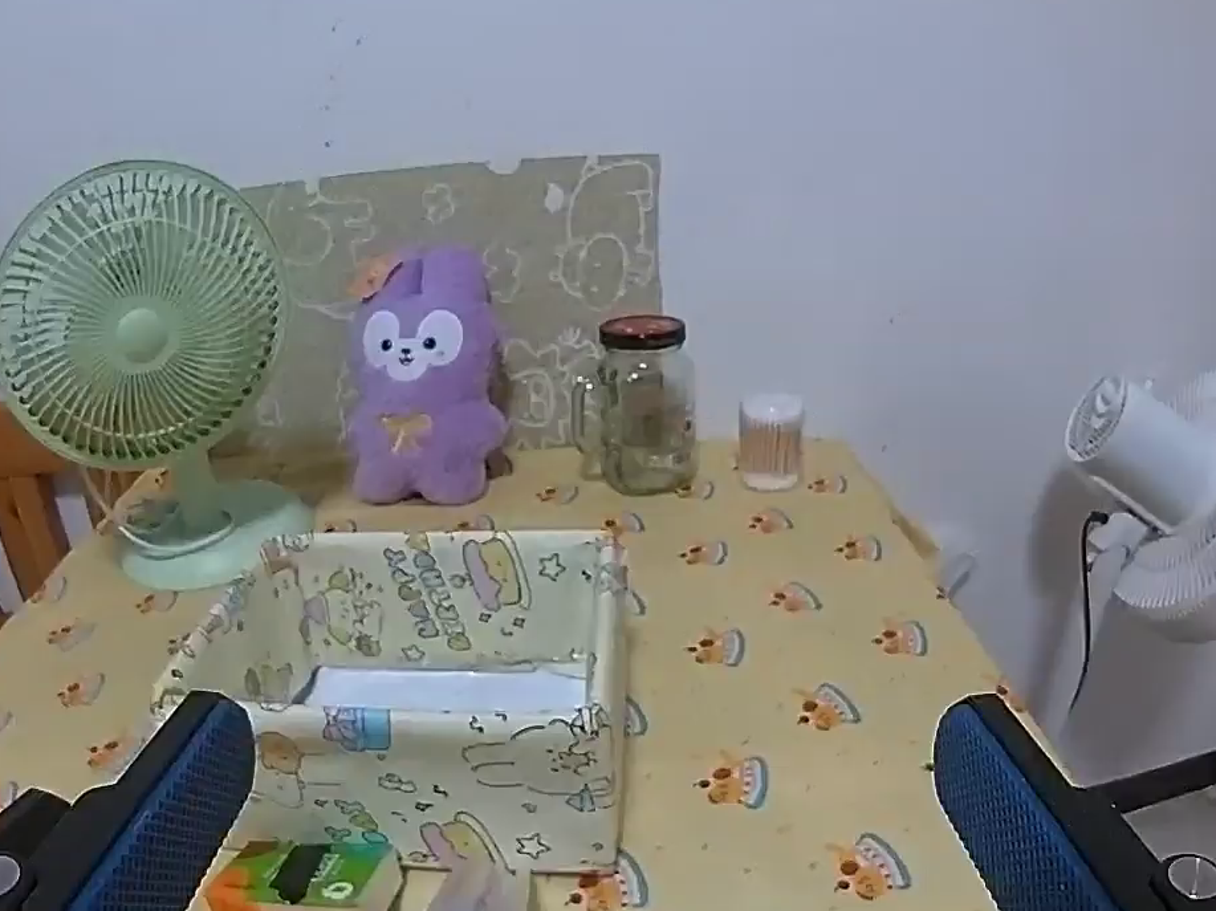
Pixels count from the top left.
the purple plush bunny breadth (mm) ... 117
max dimension of the purple plush bunny (mm) ... 228
the white fan near column 1215, row 471 distance from lens (mm) ... 611
the purple plush bunny depth (from camera) (mm) ... 671
the purple plush bunny near column 427, row 428 / the green desk fan near column 139, row 285 distance (mm) ... 276
